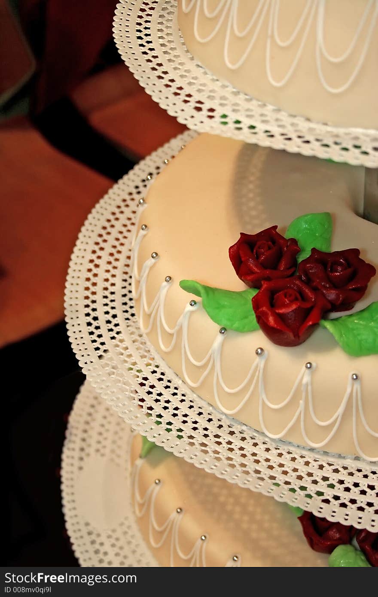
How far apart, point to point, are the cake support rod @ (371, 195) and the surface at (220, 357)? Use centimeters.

17.7 cm

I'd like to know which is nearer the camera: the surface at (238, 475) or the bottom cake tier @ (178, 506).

The surface at (238, 475)

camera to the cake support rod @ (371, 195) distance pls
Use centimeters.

77.7 cm

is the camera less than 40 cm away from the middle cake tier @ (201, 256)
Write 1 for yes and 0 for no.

0

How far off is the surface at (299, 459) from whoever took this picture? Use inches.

28.4 in

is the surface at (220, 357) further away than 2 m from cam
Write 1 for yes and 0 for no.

0

